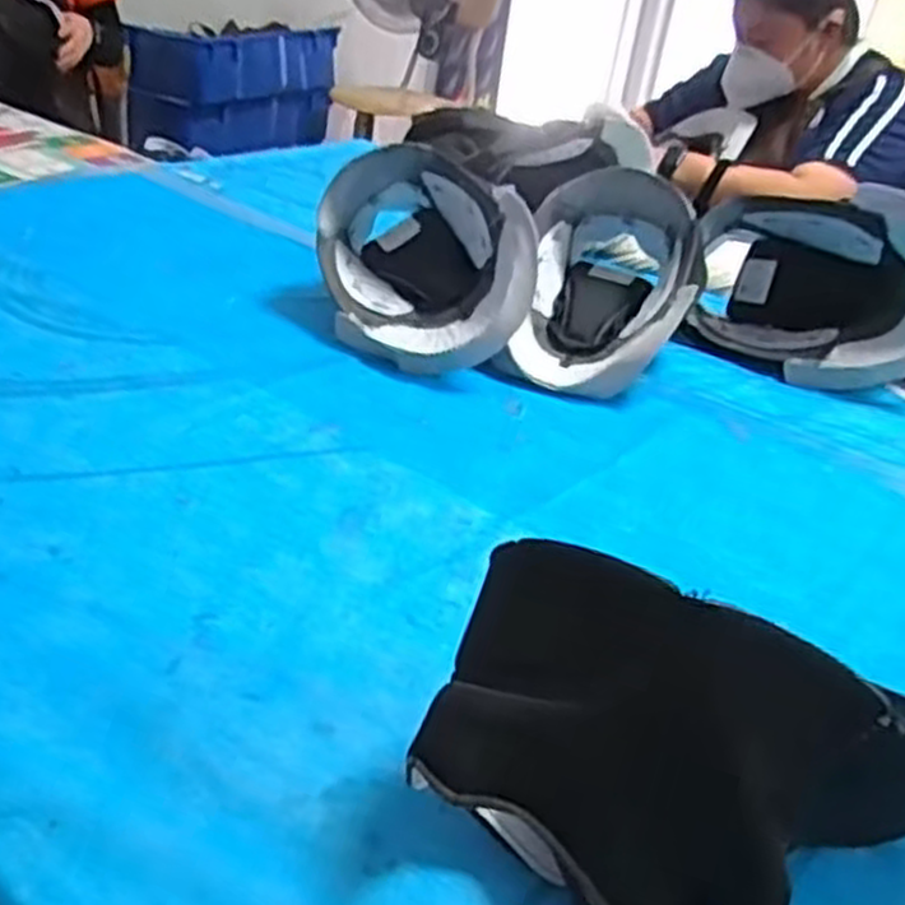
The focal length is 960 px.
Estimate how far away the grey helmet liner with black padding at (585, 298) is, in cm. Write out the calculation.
Endpoints: (638, 170), (573, 396)
True size: about 23.2 cm
Size in the image = sqrt((638 - 573)^2 + (396 - 170)^2) = 235 px
Distance from the camera = focal length * true size / size in the image = 960 * 23.2 / 235 = 94.8 cm
